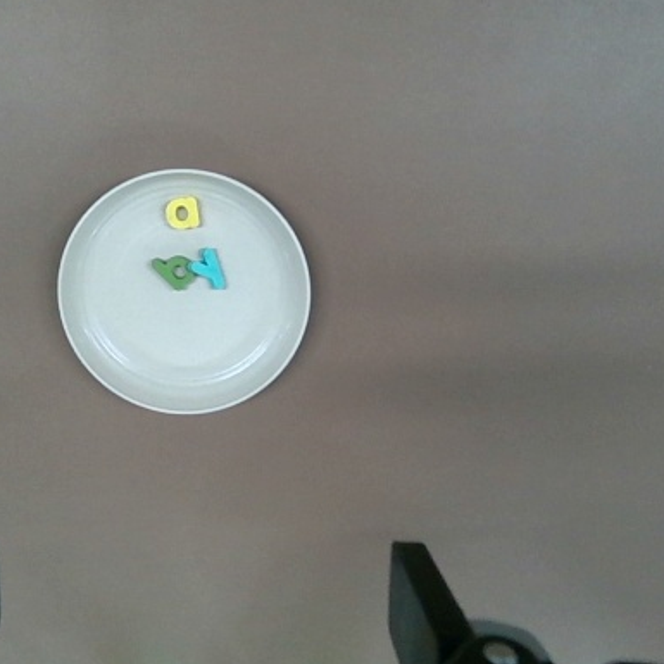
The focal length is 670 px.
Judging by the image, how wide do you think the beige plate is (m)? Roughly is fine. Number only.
0.20
